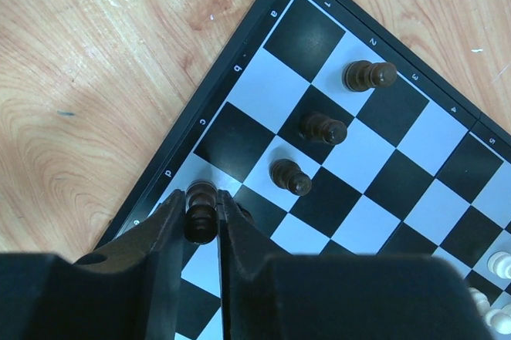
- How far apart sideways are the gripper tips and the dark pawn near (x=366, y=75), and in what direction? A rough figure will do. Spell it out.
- Eight centimetres right
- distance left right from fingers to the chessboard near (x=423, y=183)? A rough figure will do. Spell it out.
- Thirteen centimetres right
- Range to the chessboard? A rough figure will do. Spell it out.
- Nineteen centimetres
